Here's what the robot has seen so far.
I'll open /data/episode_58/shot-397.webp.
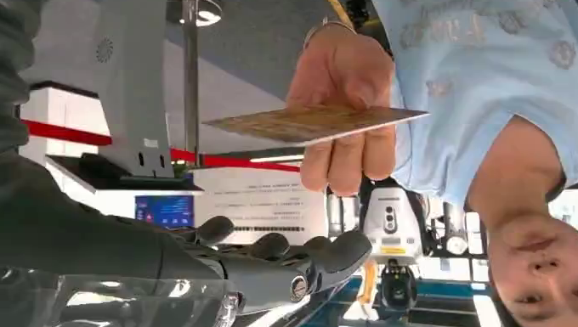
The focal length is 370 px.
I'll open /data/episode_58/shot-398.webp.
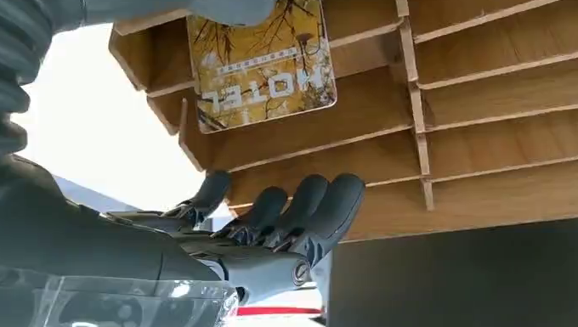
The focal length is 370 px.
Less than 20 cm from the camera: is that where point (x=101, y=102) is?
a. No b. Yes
a
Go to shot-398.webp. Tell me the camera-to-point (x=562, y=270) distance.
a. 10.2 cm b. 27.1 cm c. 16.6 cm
c
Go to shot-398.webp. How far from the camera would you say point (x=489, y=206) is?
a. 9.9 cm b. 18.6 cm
b
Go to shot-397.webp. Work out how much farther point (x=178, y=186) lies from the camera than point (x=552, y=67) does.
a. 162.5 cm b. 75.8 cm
b
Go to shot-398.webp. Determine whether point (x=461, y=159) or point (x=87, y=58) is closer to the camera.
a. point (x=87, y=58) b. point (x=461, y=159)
b
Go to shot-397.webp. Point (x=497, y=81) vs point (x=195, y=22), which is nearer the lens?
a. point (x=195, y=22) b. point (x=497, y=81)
b
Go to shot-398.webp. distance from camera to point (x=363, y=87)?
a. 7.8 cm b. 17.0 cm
b
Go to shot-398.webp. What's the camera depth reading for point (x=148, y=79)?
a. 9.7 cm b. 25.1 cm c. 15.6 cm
c
